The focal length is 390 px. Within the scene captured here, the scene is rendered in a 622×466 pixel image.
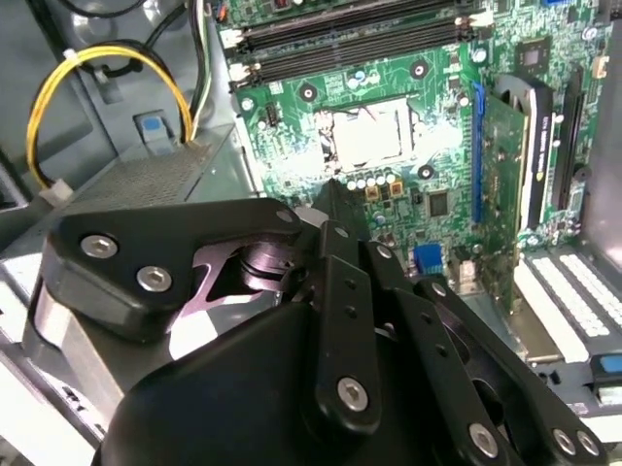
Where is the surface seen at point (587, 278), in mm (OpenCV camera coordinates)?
(210, 36, 288)

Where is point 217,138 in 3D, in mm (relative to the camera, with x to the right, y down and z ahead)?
(-63, -63, 261)

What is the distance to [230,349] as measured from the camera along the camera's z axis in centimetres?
7.0

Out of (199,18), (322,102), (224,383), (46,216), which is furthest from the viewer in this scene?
(322,102)

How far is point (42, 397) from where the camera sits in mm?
197

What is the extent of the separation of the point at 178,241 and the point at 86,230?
1.8cm

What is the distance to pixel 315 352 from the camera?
0.071 metres

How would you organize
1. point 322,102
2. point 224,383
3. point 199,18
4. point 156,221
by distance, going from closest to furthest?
1. point 224,383
2. point 156,221
3. point 199,18
4. point 322,102

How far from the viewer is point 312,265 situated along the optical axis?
10.9 cm

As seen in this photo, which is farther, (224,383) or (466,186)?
(466,186)

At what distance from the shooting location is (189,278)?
0.254 ft

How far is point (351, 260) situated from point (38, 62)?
259 millimetres

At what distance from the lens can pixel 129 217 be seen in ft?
0.275

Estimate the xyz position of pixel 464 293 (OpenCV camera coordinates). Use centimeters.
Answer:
(12.3, 5.0, 30.6)

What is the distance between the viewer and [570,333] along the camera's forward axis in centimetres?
25.1

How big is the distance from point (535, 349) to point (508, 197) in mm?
101

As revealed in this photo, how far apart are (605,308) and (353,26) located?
0.254m

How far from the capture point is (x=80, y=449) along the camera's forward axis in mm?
221

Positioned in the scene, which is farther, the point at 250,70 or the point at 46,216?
the point at 250,70

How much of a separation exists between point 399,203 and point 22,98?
0.266m

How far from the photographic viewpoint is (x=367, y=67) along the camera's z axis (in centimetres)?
25.3

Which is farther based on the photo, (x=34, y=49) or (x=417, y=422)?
(x=34, y=49)

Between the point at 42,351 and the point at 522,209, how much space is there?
0.236 meters
